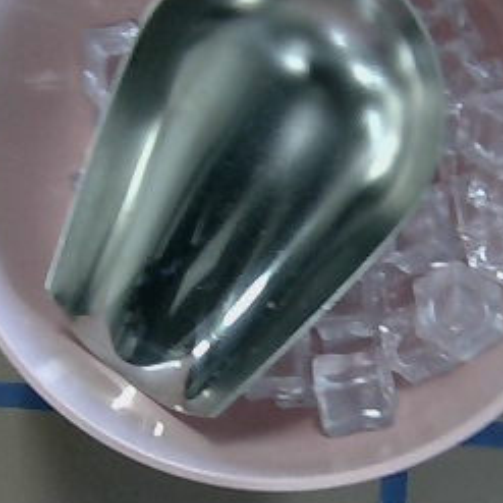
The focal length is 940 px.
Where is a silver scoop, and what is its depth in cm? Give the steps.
Position in the image: (265, 149)
Opposite edges: (131, 57), (428, 181)
Size in the image = sqrt((428 - 131)**2 + (181 - 57)**2) = 322 px
Actual size ~ 9.6 cm
Depth = focal length * actual size / size in the image = 940 * 9.6 / 322 = 28.0 cm
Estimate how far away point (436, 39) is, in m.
0.31
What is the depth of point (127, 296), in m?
0.30
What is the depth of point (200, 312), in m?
0.30
